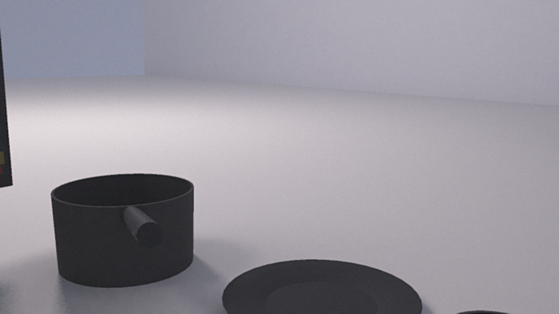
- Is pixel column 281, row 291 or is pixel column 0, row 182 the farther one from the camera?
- Pixel column 0, row 182
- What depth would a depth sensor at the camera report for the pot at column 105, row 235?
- Approx. 0.624 metres
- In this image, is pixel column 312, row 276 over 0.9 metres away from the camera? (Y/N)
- N
